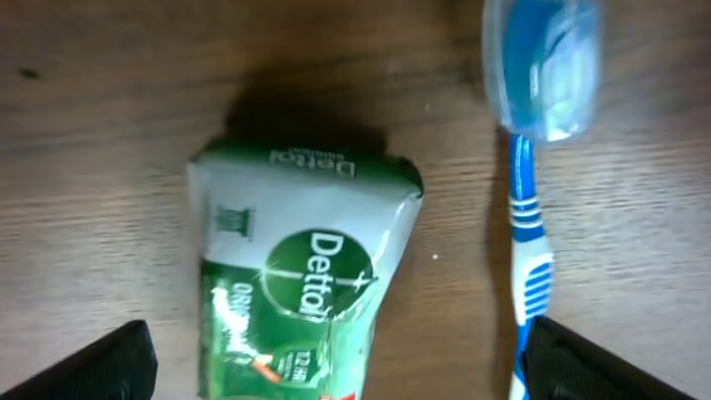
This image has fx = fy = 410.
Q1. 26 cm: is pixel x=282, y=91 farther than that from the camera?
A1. no

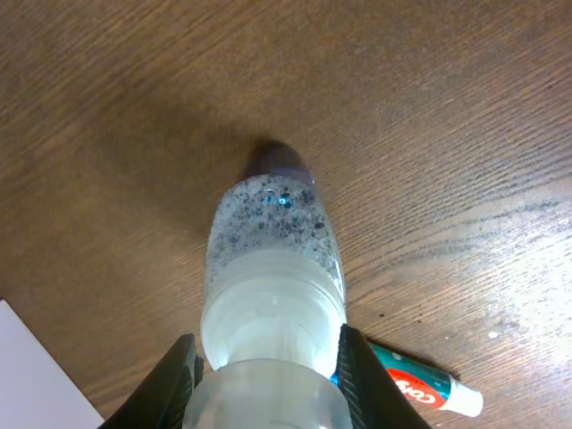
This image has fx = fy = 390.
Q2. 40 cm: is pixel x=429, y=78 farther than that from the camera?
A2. no

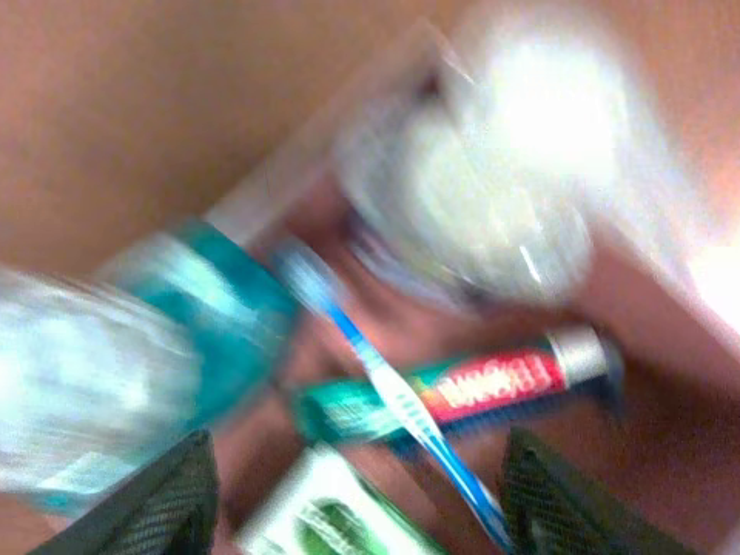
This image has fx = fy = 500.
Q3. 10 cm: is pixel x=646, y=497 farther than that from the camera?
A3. yes

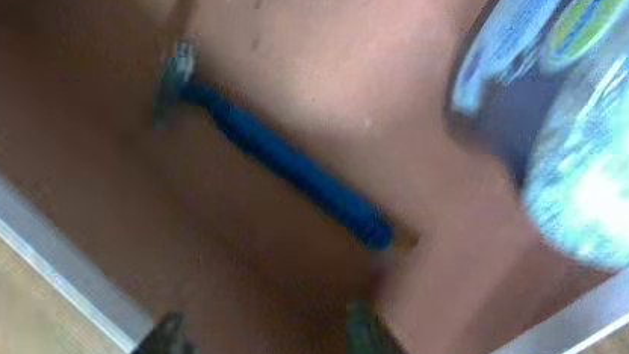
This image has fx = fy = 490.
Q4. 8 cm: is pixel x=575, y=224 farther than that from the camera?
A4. yes

